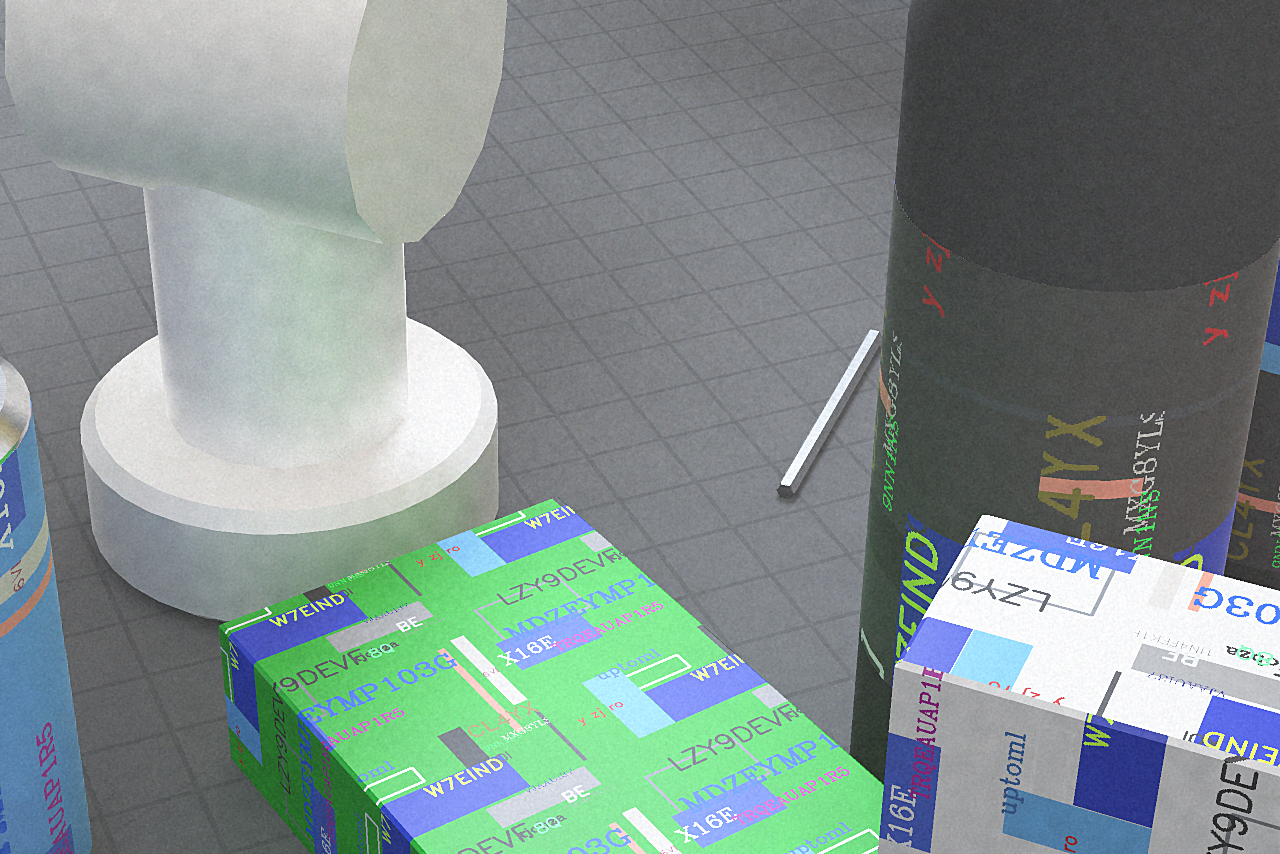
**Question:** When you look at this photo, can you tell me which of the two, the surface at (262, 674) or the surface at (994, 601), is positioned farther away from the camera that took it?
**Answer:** That's the surface at (262, 674).

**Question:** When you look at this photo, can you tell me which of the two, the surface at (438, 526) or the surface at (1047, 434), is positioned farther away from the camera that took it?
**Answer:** That's the surface at (438, 526).

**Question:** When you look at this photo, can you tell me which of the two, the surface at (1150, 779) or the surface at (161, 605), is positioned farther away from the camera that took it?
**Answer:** That's the surface at (161, 605).

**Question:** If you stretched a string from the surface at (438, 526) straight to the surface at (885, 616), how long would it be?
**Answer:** I'd say 133 mm.

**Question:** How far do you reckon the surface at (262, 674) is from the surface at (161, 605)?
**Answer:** Close to 92 mm.

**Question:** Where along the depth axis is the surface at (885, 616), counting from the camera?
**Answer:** About 543 mm.

